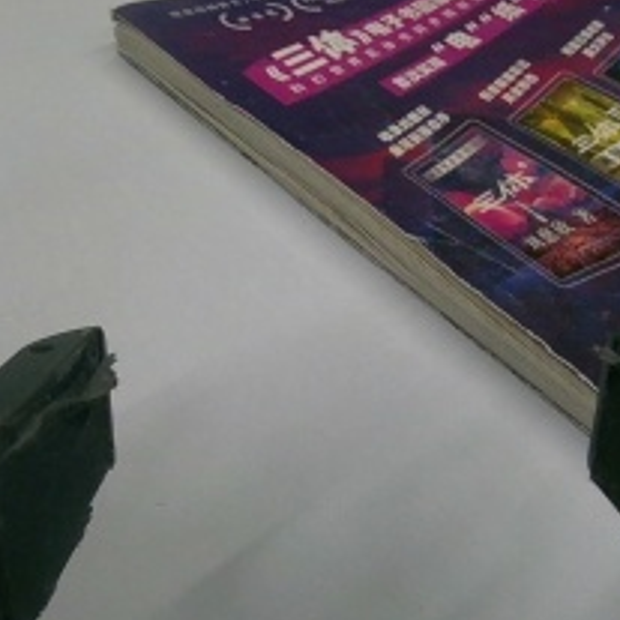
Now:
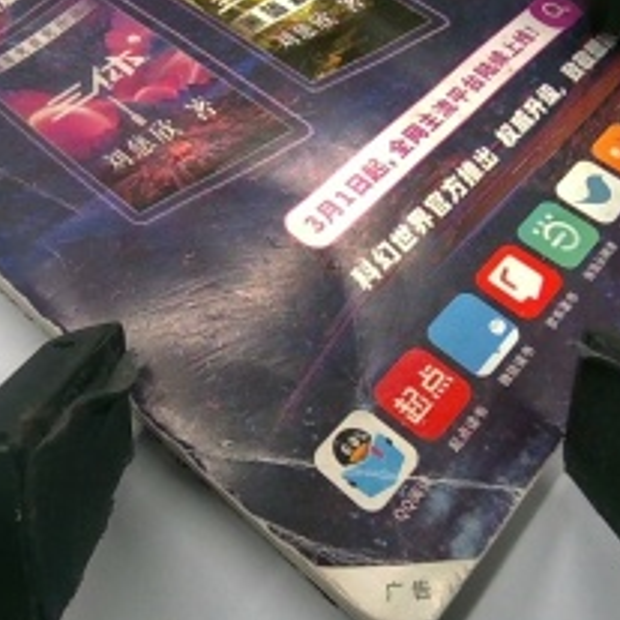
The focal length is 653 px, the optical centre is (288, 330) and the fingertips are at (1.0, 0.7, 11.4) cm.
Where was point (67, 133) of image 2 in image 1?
[493, 221]
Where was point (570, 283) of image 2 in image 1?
out of view
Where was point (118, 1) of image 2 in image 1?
[503, 139]
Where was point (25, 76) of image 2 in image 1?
[453, 182]
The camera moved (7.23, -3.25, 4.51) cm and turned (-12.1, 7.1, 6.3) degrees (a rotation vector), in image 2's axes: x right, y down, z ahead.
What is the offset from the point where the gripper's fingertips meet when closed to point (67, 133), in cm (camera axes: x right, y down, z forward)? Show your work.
Same point in image 1: (493, 221)
Lens distortion: small
Corrected for the turn = (493, 221) rotated by (12.1, -7.1, -6.3) degrees = (396, 59)
Parallax in x = 396 - 67 = 329 px
Pixels from centre = 396 - 288 = 108 px
Depth = (focal length · move right - pixels from centre · move ahead) / parallax = (653 · 7.23 - 108 · 4.51) / 329 = (4721.19 - 487.08) / 329 = 4234.11 / 329 = 12.9 cm
Right of the camera = (x - centre x) · depth / focal length = (67 - 288) · 12.9 / 653 = -4.4 cm
Down from the camera = (y - centre y) · depth / focal length = (133 - 330) · 12.9 / 653 = -3.9 cm
From the fingertips = (right, down, depth) - fingertips = (-4.4, -3.9, 12.9) - (1.0, 0.7, 11.4) = (-5.4, -4.6, 1.5) cm
Between the fingers? no
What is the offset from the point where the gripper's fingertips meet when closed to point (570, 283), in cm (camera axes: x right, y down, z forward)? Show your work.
Same point in image 1: out of view, so can't triangulate
Depth ≈ 11.8 cm
Right of the camera = (x - centre x) · depth / focal length = (570 - 288) · 11.8 / 653 = 5.1 cm
Down from the camera = (y - centre y) · depth / focal length = (283 - 330) · 11.8 / 653 = -0.8 cm
From the fingertips = (right, down, depth) - fingertips = (5.1, -0.8, 11.8) - (1.0, 0.7, 11.4) = (4.1, -1.5, 0.4) cm
Between the fingers? maybe
